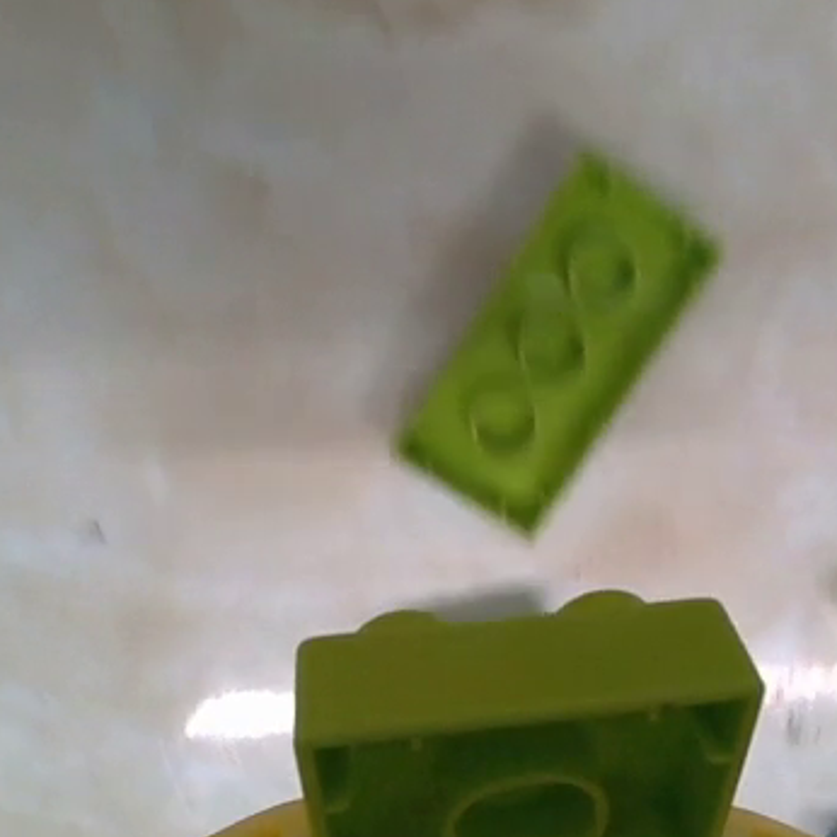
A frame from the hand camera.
Question: Which of the lime green studded plastic brick seen at (516, 777) or the lime green lego seen at (564, 335) could a straight wire from the camera reach only using the longer length?
Answer: the lime green lego

Question: Reading the photo row by row from the top, which of the lime green studded plastic brick seen at (516, 777) or the lime green lego seen at (564, 335) would you reach first?
Answer: the lime green lego

Question: Would turning the camera right reduce the error in centring the lime green lego seen at (564, 335)?
Answer: yes

